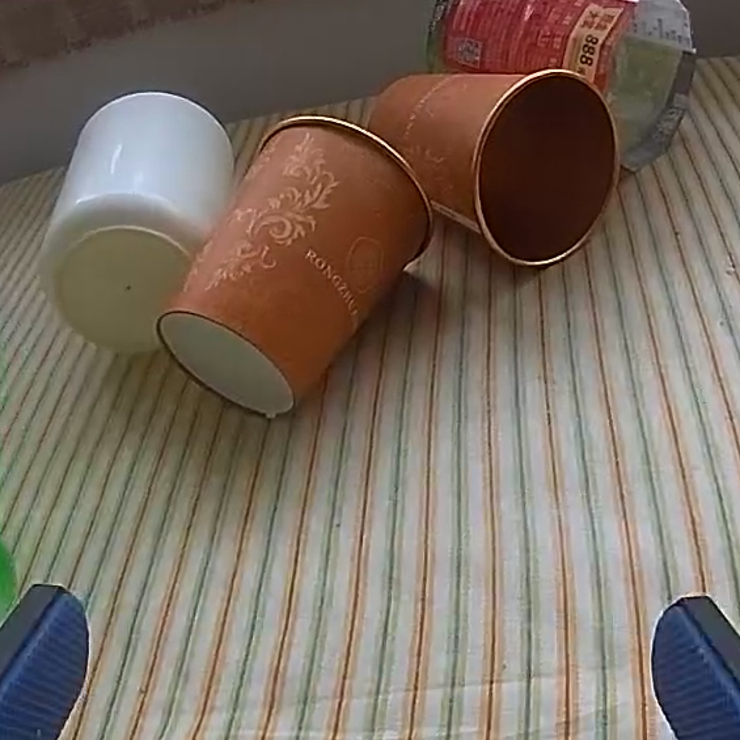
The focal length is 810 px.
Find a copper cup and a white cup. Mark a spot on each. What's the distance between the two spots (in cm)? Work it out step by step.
Copper cup: pixel (324, 227), depth ≈ 25.3 cm
White cup: pixel (148, 180), depth ≈ 28.3 cm
Offset in the image plane ≈ 7.1 cm
Depth offset = 28.3 - 25.3 = 3.0 cm
Straight-line distance = √(offset in the image plane² + depth offset²) = √(7.1² + 3.0²) = 7.7 cm
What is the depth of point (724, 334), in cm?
25.2
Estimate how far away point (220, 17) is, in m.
0.455
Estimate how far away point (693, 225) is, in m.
0.296
